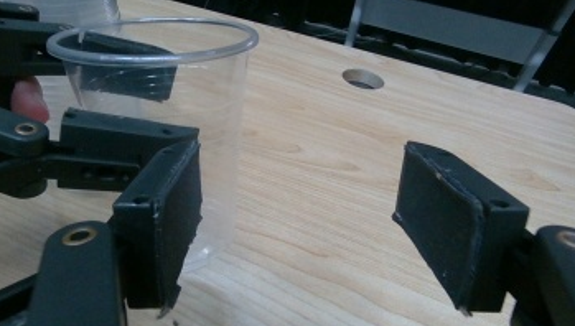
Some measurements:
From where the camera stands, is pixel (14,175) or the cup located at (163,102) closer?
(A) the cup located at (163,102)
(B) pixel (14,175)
(B)
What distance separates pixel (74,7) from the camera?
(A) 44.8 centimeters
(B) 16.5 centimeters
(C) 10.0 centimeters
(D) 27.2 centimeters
(B)
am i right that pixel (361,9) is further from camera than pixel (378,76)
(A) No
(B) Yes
(B)
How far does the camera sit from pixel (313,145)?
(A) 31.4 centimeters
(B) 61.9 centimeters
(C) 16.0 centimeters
(A)
